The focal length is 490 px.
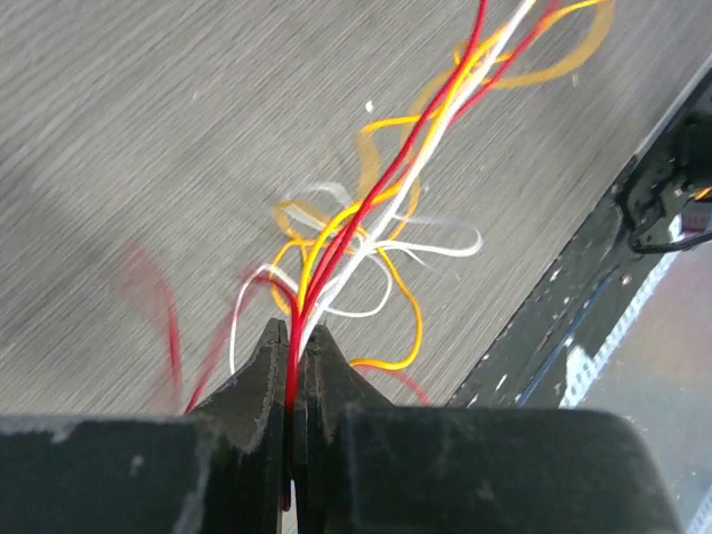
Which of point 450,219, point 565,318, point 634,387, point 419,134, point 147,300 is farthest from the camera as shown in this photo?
point 634,387

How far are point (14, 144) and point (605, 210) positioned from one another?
41.1cm

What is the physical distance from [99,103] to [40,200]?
1.81 inches

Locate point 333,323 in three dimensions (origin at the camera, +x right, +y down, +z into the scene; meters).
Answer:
(-0.013, 0.032, 0.278)

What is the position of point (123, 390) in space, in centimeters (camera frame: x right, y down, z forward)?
(-10.6, 5.6, 21.4)

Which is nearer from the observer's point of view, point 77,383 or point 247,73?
point 77,383

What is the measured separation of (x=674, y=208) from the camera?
461 millimetres

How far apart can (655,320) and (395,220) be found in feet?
1.114

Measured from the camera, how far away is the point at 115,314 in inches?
8.16

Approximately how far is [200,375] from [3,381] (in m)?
0.083

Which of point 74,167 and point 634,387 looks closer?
point 74,167

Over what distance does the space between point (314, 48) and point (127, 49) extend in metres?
0.091

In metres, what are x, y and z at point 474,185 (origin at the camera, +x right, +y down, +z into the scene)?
(0.075, -0.052, 0.326)

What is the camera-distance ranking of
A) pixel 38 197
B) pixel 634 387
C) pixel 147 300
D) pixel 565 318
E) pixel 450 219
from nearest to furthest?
pixel 38 197 < pixel 147 300 < pixel 450 219 < pixel 565 318 < pixel 634 387

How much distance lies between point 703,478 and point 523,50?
580mm

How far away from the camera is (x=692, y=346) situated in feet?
1.811

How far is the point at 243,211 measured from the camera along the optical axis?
23.6cm

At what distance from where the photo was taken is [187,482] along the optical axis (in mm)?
30

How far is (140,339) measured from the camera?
0.707ft

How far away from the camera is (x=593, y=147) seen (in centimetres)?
39.8

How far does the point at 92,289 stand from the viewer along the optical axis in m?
0.200

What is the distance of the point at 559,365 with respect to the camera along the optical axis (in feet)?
1.346

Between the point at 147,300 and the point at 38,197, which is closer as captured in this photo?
the point at 38,197
